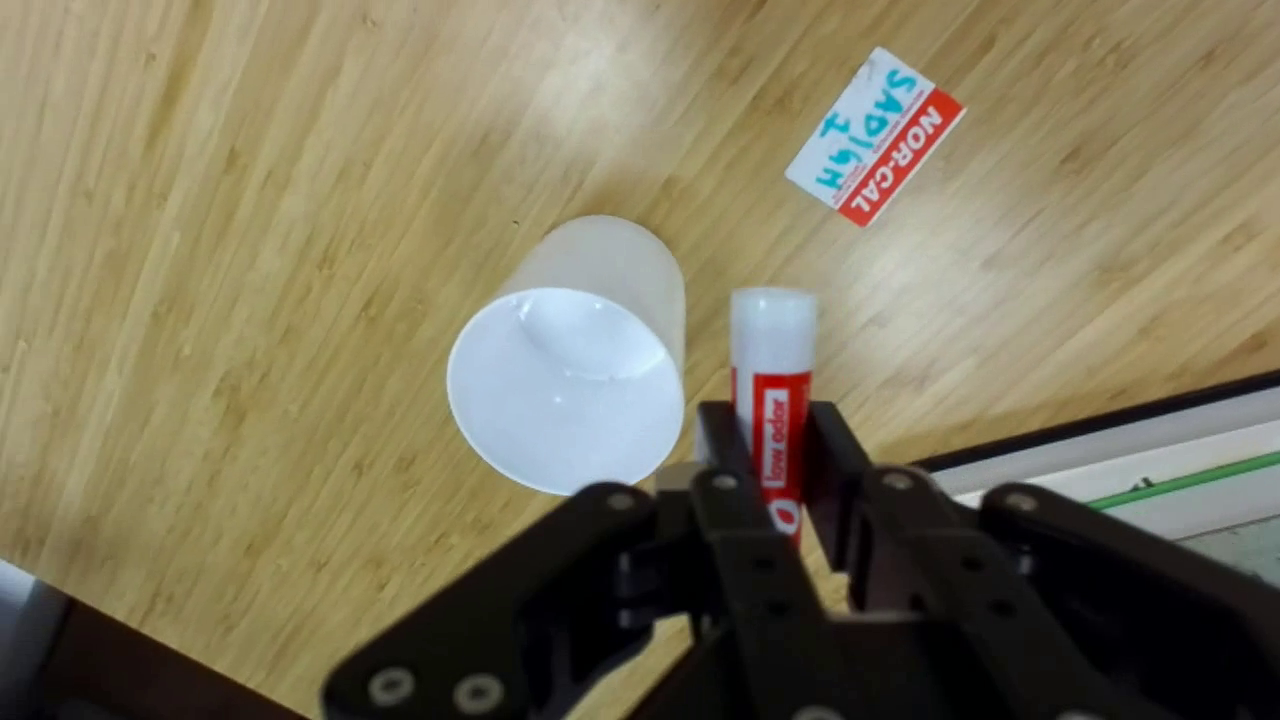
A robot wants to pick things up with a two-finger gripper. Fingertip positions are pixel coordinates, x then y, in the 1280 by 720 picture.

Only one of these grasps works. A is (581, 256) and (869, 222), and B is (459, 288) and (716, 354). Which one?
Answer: B

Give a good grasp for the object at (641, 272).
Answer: [[466, 292], [704, 381]]

